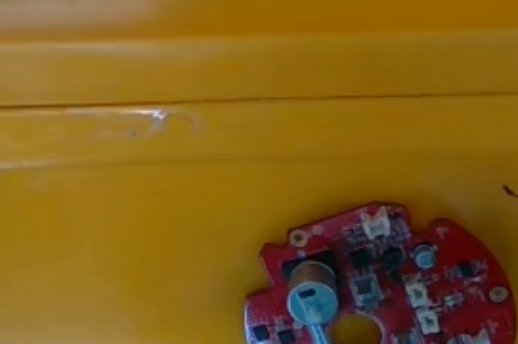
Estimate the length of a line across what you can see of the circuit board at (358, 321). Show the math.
Real size ≈ 9.2 cm
Opposite edges: (245, 321), (515, 321)
Size in the image = 515 - 245 = 270 px
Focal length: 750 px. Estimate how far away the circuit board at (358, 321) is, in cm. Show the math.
Distance from the camera = focal length × real size / size in the image = 750 × 9.2 / 270 = 25.6 cm
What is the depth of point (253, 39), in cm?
17.0
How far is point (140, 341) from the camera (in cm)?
26.3
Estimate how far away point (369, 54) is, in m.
0.17
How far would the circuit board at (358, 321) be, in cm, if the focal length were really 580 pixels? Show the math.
Distance from the camera = focal length × real size / size in the image = 580 × 9.2 / 270 = 19.8 cm
